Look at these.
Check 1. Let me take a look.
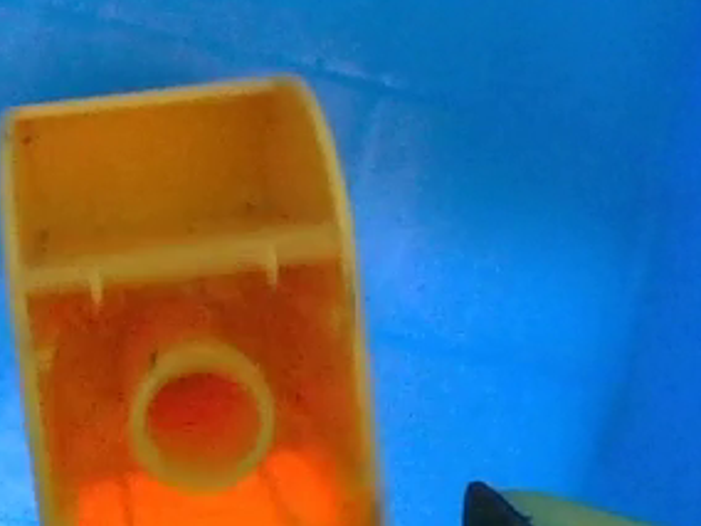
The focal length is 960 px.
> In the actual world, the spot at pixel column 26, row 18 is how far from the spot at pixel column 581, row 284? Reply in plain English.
The vector from the spot at pixel column 26, row 18 to the spot at pixel column 581, row 284 has a length of 0.084m.
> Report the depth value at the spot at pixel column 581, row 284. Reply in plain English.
The depth of the spot at pixel column 581, row 284 is 0.141m.
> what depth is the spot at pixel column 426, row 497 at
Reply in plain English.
Along the camera's viewing axis, the spot at pixel column 426, row 497 is 0.140m out.
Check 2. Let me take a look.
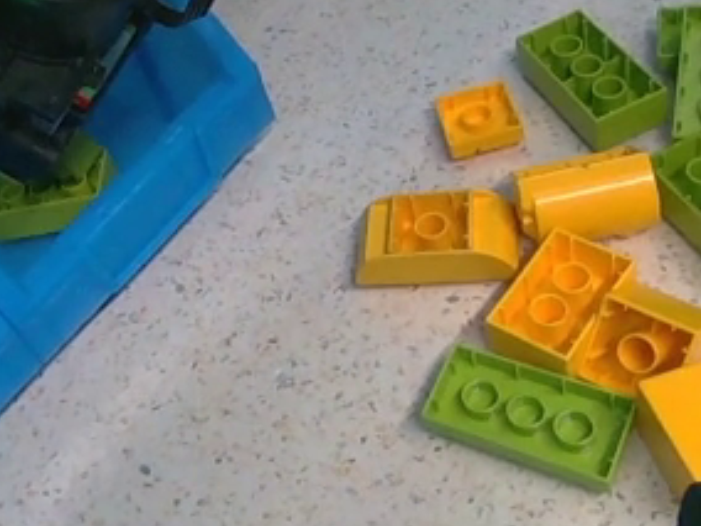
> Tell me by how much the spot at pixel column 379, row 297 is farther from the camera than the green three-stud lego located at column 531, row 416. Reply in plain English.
With the green three-stud lego located at column 531, row 416 set to zero depth, the spot at pixel column 379, row 297 sits at 0.052m.
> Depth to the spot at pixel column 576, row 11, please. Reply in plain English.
The spot at pixel column 576, row 11 appears at a camera distance of 0.438m.
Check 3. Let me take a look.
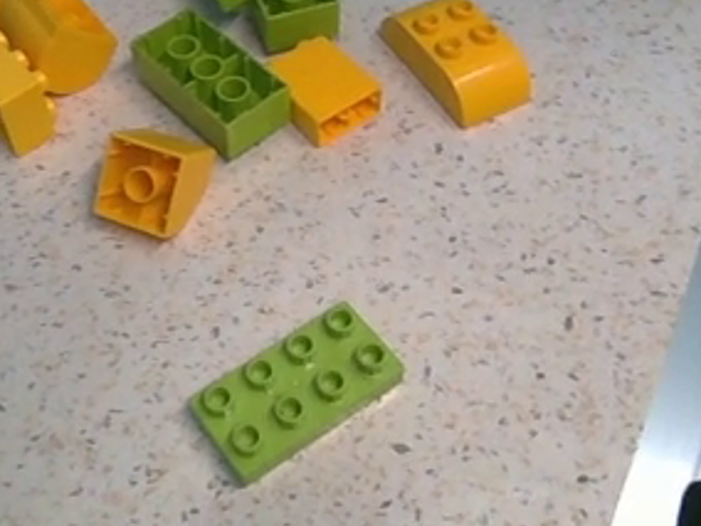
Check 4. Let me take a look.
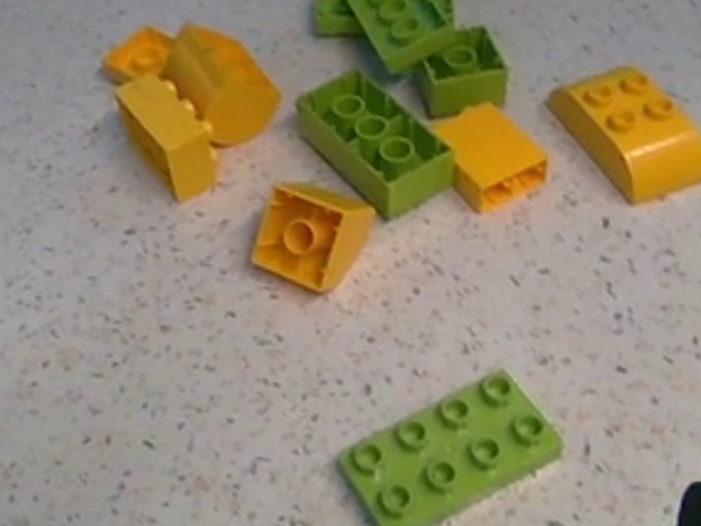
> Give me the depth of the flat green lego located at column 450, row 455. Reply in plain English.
The flat green lego located at column 450, row 455 lies at roughly 0.313m from the camera.
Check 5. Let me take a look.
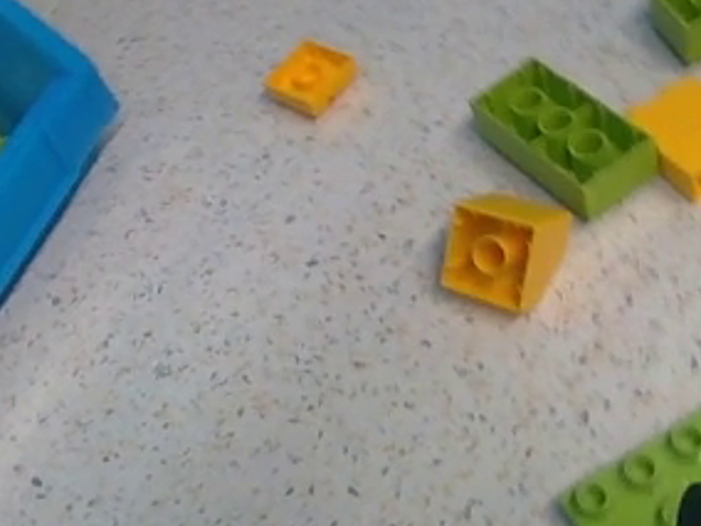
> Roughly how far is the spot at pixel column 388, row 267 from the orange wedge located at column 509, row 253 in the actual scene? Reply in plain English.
The orange wedge located at column 509, row 253 lies at a distance from the spot at pixel column 388, row 267 of about 0.053m.
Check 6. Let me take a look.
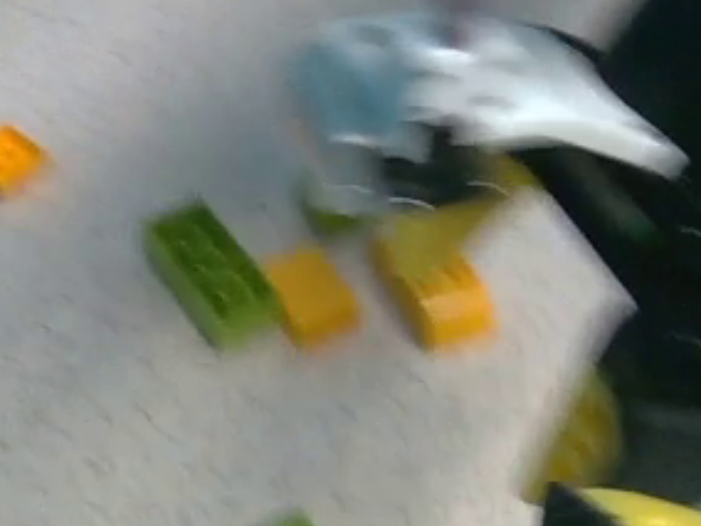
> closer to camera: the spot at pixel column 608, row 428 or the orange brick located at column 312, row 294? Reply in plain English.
Measured from the camera, the closer of the spot at pixel column 608, row 428 and the orange brick located at column 312, row 294 is the spot at pixel column 608, row 428.
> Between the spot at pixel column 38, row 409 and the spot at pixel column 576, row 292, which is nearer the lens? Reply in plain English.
Looking at the spot at pixel column 576, row 292 and the spot at pixel column 38, row 409, the camera sits closer to the spot at pixel column 38, row 409.
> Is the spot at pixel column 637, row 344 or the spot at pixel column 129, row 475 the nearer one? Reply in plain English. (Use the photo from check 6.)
For the spot at pixel column 637, row 344 versus the spot at pixel column 129, row 475, closer to the camera is the spot at pixel column 637, row 344.
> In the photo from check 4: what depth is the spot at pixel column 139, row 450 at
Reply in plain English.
Looking through the camera, the spot at pixel column 139, row 450 is about 0.326m away.
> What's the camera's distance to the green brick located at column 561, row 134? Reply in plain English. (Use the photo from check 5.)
The depth of the green brick located at column 561, row 134 is 0.360m.
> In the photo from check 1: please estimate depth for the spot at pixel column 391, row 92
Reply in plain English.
Along the camera's viewing axis, the spot at pixel column 391, row 92 is 0.130m out.
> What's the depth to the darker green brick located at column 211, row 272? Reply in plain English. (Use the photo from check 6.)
The distance from the camera to the darker green brick located at column 211, row 272 comes out to 0.414m.
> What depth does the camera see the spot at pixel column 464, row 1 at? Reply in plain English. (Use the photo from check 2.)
Relative to the camera, the spot at pixel column 464, row 1 sits at a depth of 0.496m.
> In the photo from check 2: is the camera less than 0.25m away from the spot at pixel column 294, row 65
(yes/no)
No.
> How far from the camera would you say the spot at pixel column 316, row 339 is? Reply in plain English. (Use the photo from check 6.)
The z-distance from the camera to the spot at pixel column 316, row 339 is 0.423m.
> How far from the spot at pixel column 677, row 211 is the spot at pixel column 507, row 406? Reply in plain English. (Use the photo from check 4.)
Going straight from the spot at pixel column 507, row 406 to the spot at pixel column 677, row 211 covers 0.115m.
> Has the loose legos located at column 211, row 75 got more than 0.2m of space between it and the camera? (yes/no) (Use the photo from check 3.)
Yes.
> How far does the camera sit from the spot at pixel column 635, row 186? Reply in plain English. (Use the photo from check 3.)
The distance between the lens and the spot at pixel column 635, row 186 is 0.372m.
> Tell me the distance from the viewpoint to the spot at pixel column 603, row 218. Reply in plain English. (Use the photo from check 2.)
From where the picture was taken, the spot at pixel column 603, row 218 is about 0.372m away.
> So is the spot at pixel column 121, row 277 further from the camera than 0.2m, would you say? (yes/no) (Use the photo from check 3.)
Yes.
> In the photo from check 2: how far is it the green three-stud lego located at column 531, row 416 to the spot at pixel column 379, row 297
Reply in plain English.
The green three-stud lego located at column 531, row 416 and the spot at pixel column 379, row 297 sit about 0.081m from each other.
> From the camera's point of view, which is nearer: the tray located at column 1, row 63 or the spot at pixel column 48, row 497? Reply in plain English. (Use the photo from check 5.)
In the comparison between the tray located at column 1, row 63 and the spot at pixel column 48, row 497, the closer to the camera is the spot at pixel column 48, row 497.
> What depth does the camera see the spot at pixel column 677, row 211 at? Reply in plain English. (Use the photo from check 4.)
Relative to the camera, the spot at pixel column 677, row 211 sits at a depth of 0.384m.
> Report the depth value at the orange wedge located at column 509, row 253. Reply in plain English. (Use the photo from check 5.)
Seen from the camera, the orange wedge located at column 509, row 253 lies at a depth of 0.340m.
